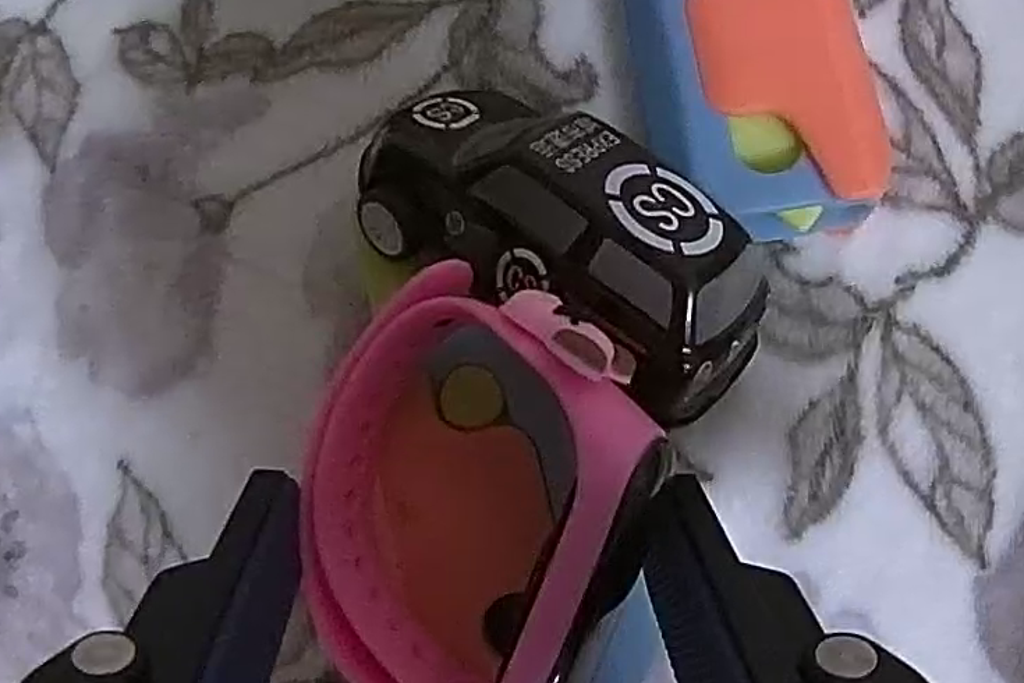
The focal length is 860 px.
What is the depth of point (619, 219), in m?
0.12
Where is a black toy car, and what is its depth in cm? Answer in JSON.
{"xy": [553, 205], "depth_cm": 12.3}
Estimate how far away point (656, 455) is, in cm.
10.1
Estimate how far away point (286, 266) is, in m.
0.17
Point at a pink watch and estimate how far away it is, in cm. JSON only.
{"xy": [484, 469], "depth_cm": 12.7}
